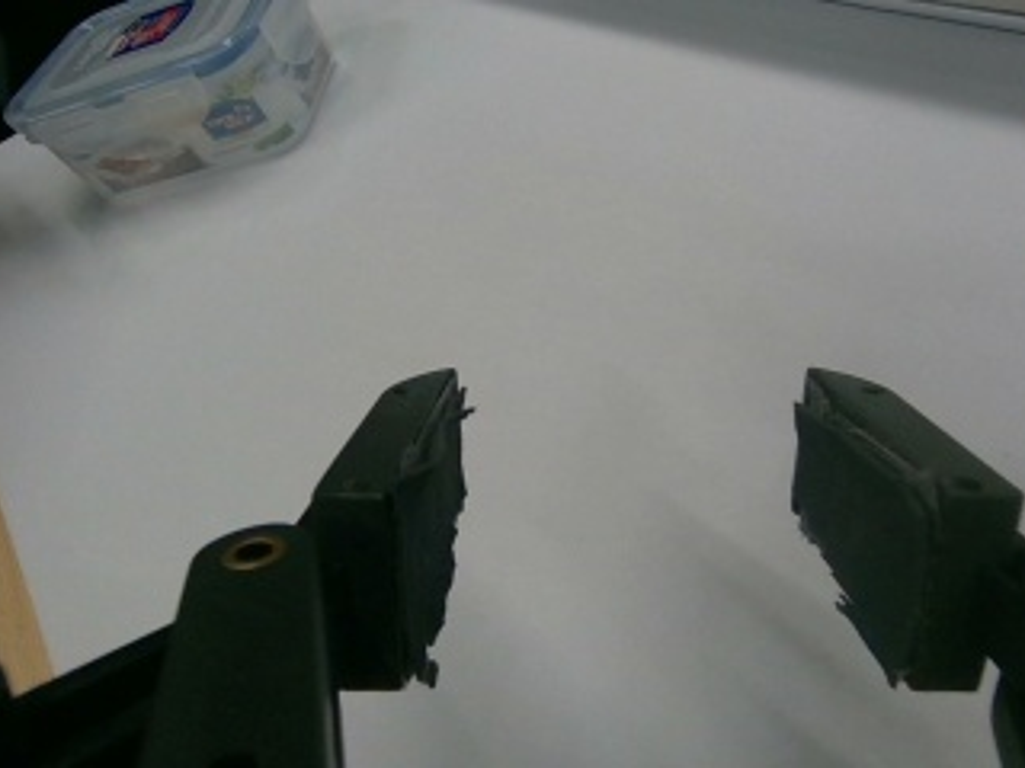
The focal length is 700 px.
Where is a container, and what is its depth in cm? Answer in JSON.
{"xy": [171, 84], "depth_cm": 26.9}
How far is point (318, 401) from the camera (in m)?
0.212
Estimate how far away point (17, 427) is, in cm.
24.7
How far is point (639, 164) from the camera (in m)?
0.230
